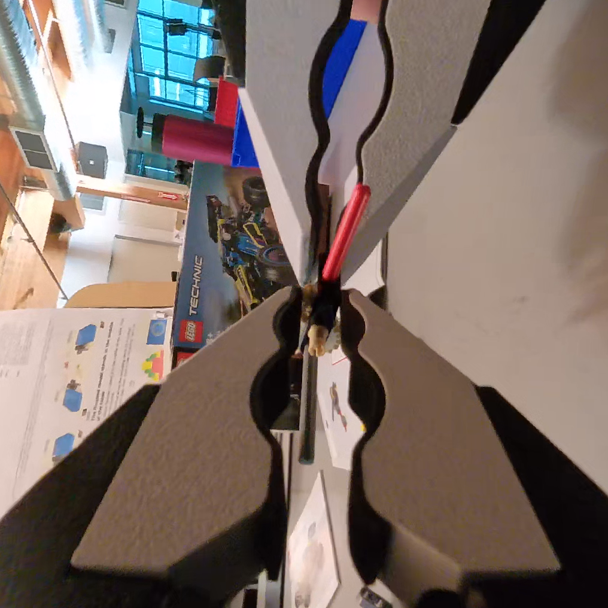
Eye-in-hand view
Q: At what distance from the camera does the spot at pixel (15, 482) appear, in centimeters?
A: 55.1 centimeters.
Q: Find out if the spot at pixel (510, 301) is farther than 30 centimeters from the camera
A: No.
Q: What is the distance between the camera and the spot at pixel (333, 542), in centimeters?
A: 36.1 centimeters.
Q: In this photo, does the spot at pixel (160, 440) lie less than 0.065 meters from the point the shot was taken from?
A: No.
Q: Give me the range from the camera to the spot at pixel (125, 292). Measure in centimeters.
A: 60.6 centimeters.
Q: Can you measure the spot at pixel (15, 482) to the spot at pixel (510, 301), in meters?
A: 0.588 meters.
